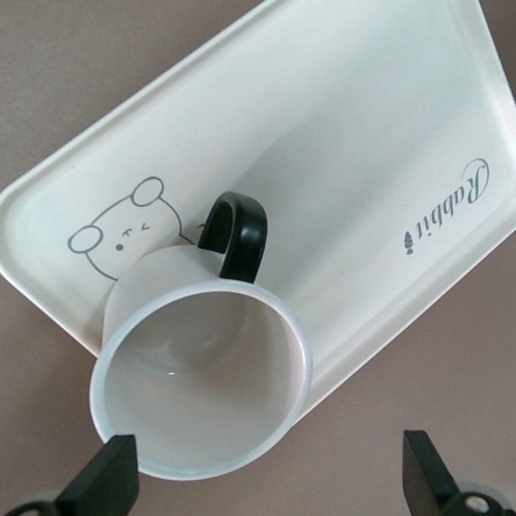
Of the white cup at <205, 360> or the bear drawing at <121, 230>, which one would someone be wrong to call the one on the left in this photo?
The white cup
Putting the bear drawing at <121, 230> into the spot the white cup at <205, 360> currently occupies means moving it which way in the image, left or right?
Right
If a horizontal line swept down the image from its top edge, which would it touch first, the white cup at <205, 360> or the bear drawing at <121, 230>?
The bear drawing
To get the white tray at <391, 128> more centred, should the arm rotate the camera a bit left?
No
